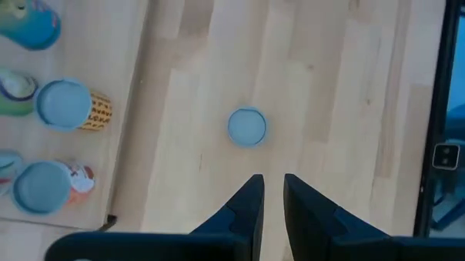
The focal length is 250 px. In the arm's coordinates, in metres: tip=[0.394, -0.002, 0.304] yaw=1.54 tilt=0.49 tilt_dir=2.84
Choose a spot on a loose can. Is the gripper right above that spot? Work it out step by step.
Loose can: pixel (246, 127)
Where the gripper would land: (229, 175)
Gap right in the image ≈ 0.024 m
Gap up in the image ≈ 0.075 m
Image right, in the arm's axes = (cos(yaw), sin(yaw)) = (cos(1.54), sin(1.54)) = (0.031, 1.000)
Image up, in the arm's axes = (-sin(yaw), cos(yaw)) = (-1.000, 0.031)
Move = gap right × image right + gap up × image up = 0.024 × (0.031, 1.000) + 0.075 × (-1.000, 0.031) = (-0.074, 0.026) m
Goal = tip + move = (0.394, -0.002) + (-0.074, 0.026) = (0.320, 0.024) m
Distance to move = √((-0.074)² + 0.026²) = 0.078 m
Lined up (within 0.02 m)? 0.078 ≥ 0.02, so no
